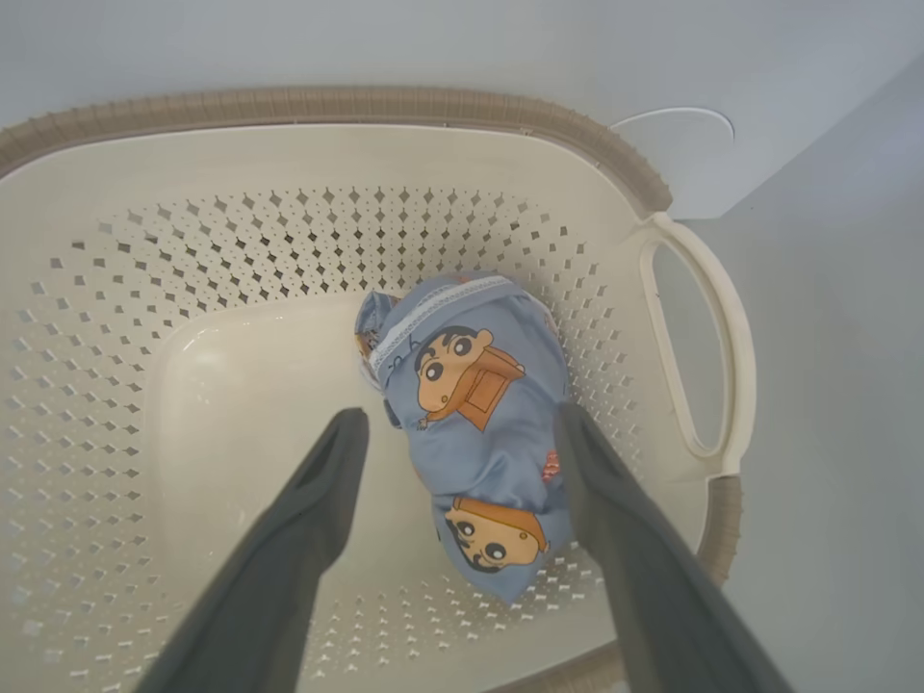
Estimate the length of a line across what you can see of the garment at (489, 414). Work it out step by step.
Physical span ≈ 13.7 cm
Endpoints: (428, 280), (552, 553)
Span in the image = sqrt((552 - 428)^2 + (553 - 280)^2) = 300 px
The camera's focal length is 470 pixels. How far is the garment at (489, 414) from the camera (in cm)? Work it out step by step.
Depth = focal length * physical span / span in the image = 470 * 13.7 / 300 = 21.5 cm
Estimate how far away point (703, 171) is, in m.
0.280
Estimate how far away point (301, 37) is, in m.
0.162
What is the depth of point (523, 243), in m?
0.269
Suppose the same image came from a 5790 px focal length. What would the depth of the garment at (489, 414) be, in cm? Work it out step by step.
Depth = focal length * physical span / span in the image = 5790 * 13.7 / 300 = 264.4 cm
